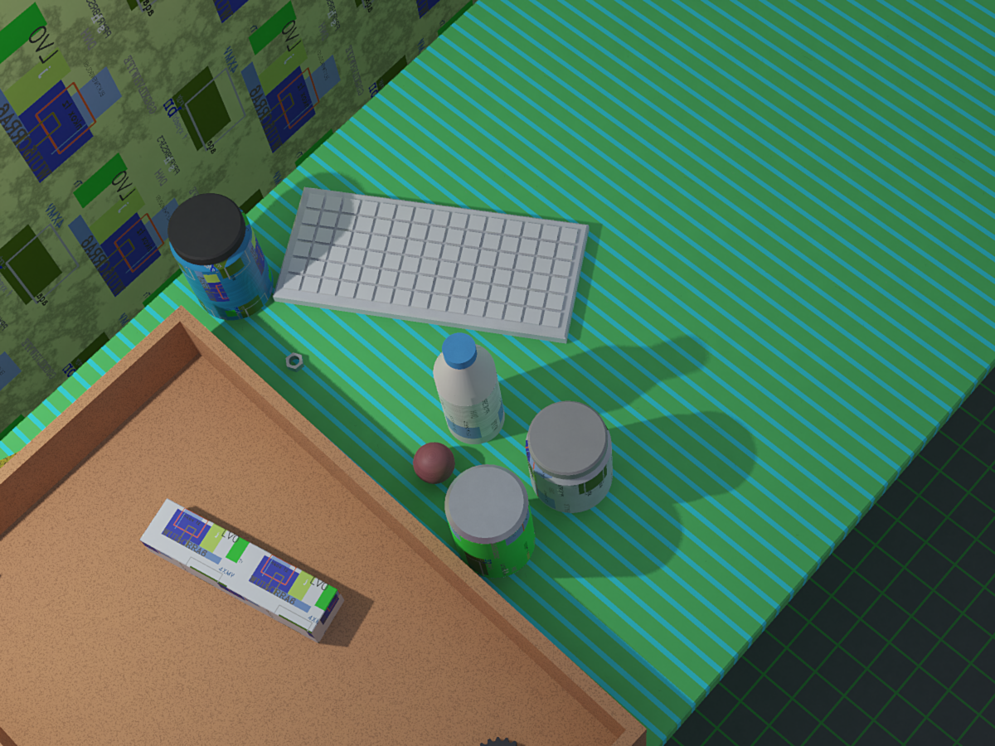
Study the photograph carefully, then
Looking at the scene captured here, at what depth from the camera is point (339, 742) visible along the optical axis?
4.669ft

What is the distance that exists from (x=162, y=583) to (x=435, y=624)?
264mm

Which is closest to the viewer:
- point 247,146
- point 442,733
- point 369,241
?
point 442,733

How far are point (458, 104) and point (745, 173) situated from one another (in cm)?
31.4

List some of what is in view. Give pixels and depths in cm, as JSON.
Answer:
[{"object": "jar", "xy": [220, 256], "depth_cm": 149.9}, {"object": "can", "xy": [491, 520], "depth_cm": 138.7}]

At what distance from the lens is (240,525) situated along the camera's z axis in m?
1.52

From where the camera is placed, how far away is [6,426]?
7.139 ft

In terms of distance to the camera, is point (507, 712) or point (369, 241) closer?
point (507, 712)

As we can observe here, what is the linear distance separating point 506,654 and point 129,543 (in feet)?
1.24

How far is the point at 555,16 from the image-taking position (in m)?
1.74

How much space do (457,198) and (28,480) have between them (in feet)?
1.68

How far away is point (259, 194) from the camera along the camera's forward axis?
229.8cm

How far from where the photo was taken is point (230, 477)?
1.54 metres

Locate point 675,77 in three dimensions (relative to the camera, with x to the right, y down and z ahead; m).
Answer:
(0.189, -0.314, 1.691)

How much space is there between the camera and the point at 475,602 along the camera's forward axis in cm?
144.0

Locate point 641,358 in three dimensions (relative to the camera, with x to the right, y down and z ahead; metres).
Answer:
(0.141, -0.014, 1.559)

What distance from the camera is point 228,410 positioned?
156.7 cm

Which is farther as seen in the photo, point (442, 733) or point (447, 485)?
point (447, 485)
